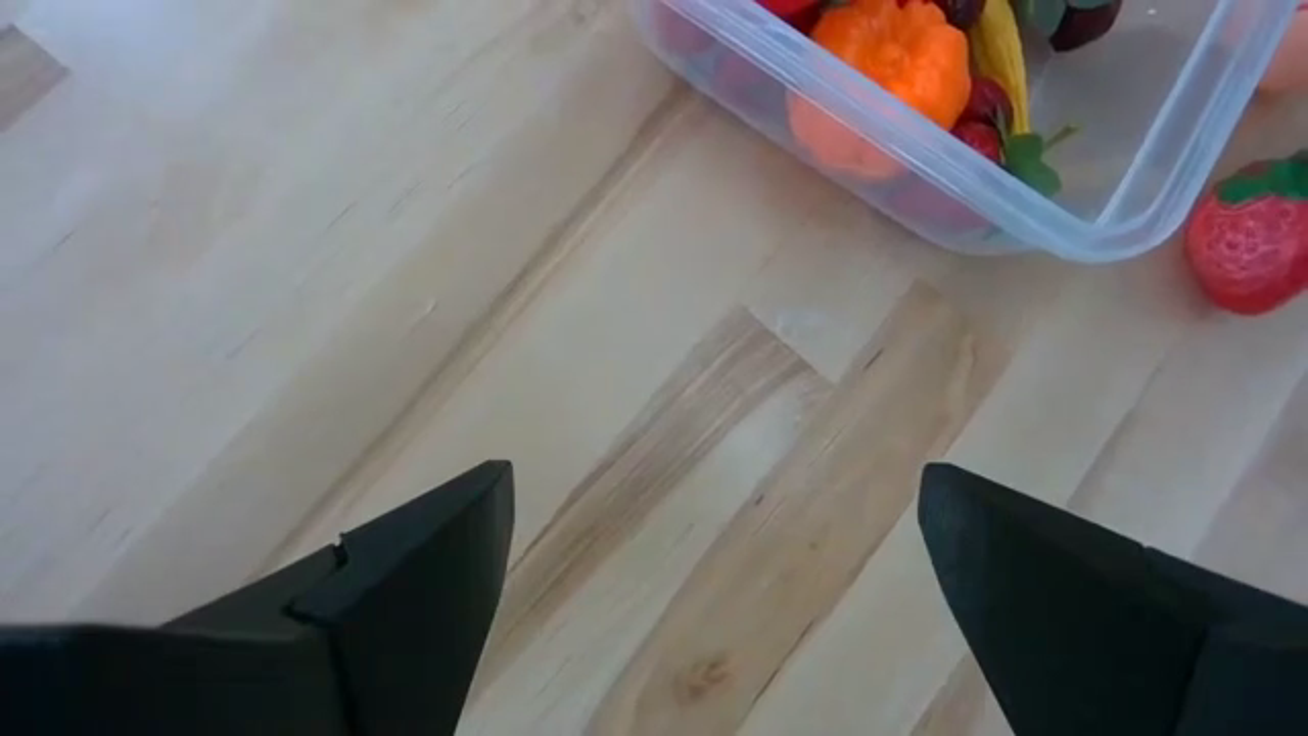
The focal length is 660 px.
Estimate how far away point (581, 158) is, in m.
0.214
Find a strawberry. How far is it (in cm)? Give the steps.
Pixel: (1247, 232)
Endpoints: (1245, 168), (1245, 313)
Span in the image = 313 - 168 = 145 px
True span ≈ 4.8 cm
Depth = focal length · true span / span in the image = 660 · 4.8 / 145 = 21.8 cm
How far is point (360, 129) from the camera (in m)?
0.206
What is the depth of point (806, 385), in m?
0.217
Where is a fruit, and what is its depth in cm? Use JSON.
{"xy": [1073, 39], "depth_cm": 22.6}
